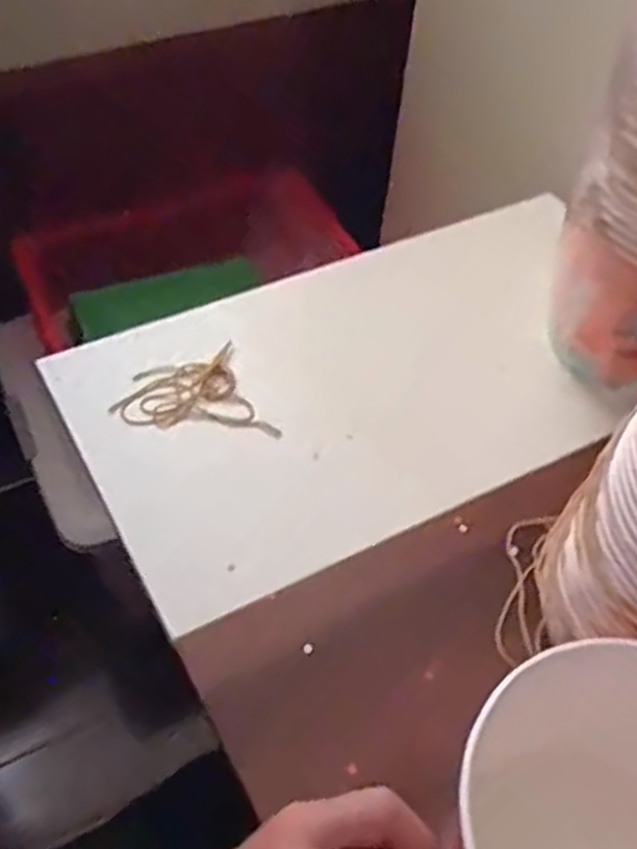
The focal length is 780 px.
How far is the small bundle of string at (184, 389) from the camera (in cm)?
63.2
